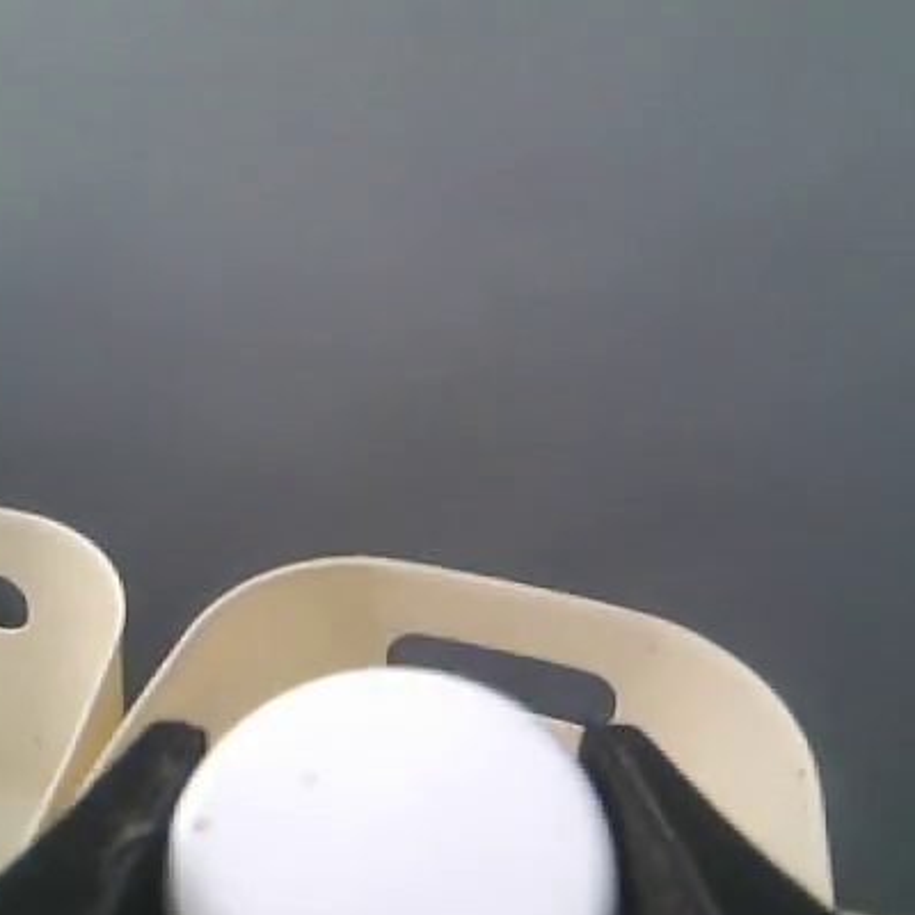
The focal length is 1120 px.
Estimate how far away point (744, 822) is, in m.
0.095
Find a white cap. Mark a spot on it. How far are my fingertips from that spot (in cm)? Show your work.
Where the fingertips would meet: pixel (395, 800), depth ≈ 12.0 cm
White cap: pixel (392, 886), depth ≈ 9.1 cm
Ahead = object depth - fingertip depth = 9.1 - 12.0 = -2.9 cm
Right of the fingertips ≈ 0.0 cm
Down from the fingertips ≈ -0.1 cm
Total distance = sqrt(ahead^2 + right^2 + down^2) = sqrt((-2.9)^2 + 0.0^2 + (-0.1)^2) = 2.9 cm
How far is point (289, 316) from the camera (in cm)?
68.5
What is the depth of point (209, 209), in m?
0.656
